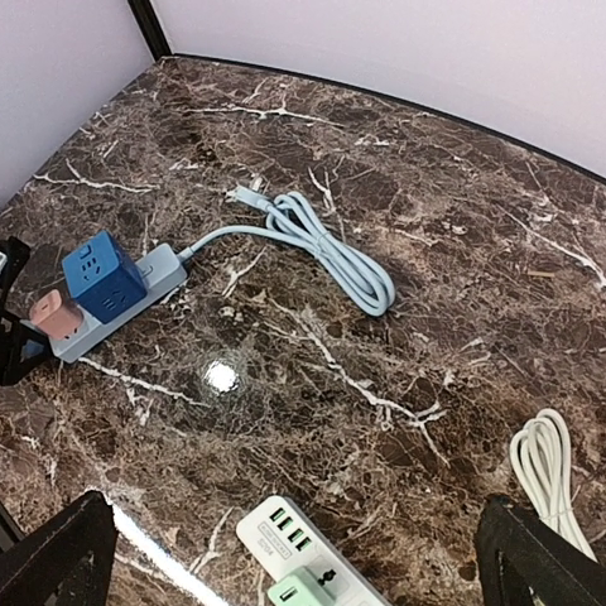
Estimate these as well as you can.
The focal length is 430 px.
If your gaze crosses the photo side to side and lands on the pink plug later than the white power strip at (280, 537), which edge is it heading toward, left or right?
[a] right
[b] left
[b]
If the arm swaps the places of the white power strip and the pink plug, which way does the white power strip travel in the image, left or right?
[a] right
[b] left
[b]
